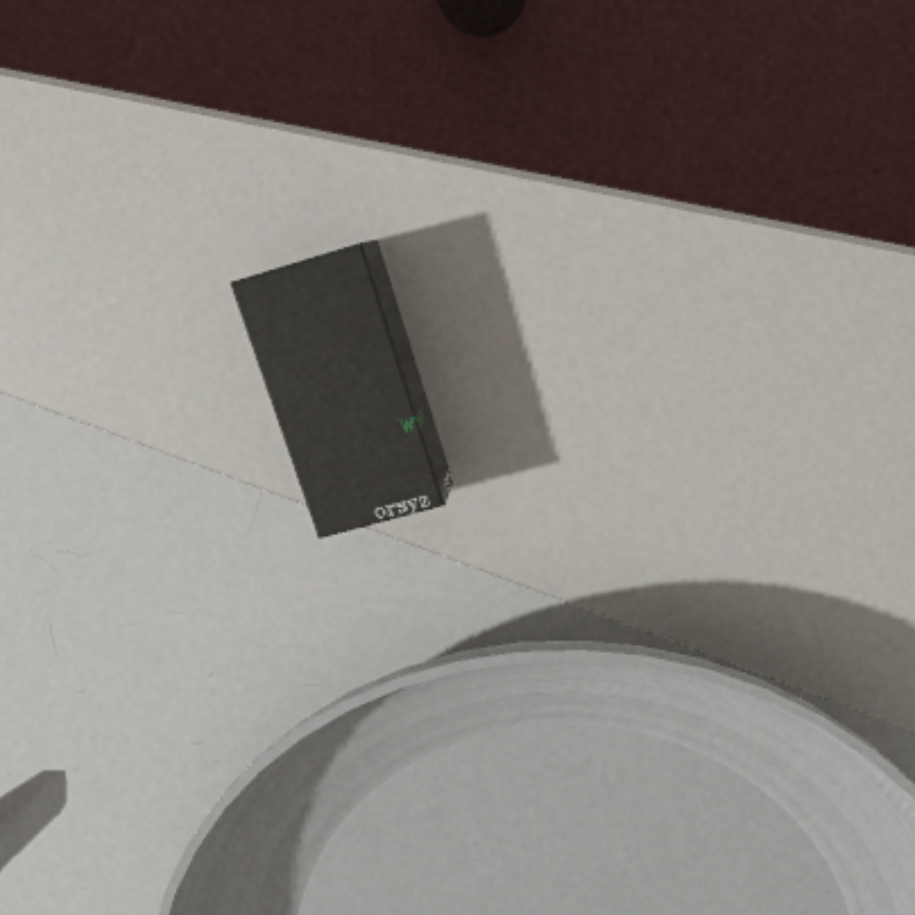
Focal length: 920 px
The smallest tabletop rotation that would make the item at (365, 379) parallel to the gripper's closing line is 73°.
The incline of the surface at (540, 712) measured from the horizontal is 18°.
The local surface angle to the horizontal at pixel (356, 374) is 0°.
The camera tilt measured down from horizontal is 73°.
